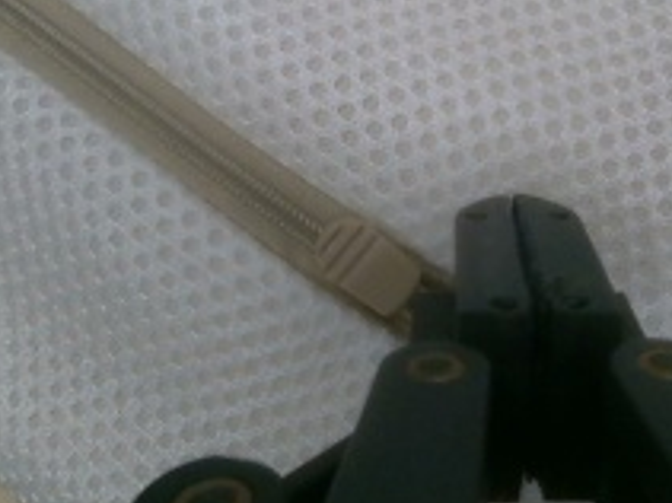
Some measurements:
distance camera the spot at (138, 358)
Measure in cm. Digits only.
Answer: 11.4
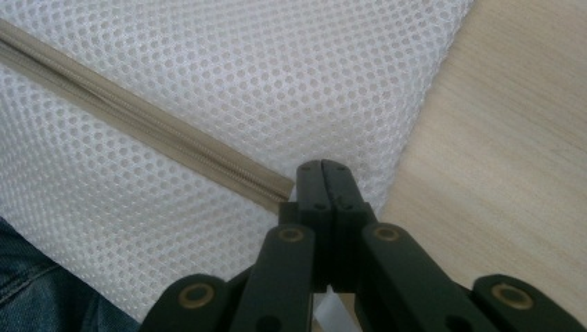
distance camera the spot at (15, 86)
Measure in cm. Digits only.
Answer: 11.0
